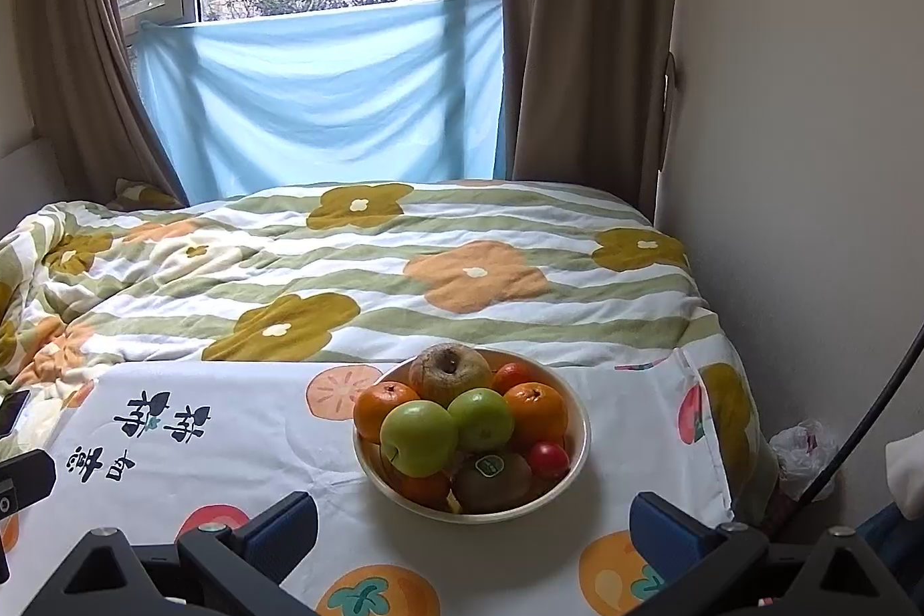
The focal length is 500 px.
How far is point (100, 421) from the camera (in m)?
0.454
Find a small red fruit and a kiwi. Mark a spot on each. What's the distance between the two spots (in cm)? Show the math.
Small red fruit: at (546, 458), depth ≈ 38.6 cm
Kiwi: at (490, 482), depth ≈ 36.6 cm
Gap in the image plane ≈ 4.7 cm
Depth gap = 38.6 - 36.6 = 2.0 cm
Distance = sqrt(gap in the image plane^2 + depth gap^2) = sqrt(4.7^2 + 2.0^2) = 5.1 cm
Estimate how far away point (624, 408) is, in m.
0.481
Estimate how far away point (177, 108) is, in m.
1.374
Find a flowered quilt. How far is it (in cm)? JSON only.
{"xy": [353, 274], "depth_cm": 101.0}
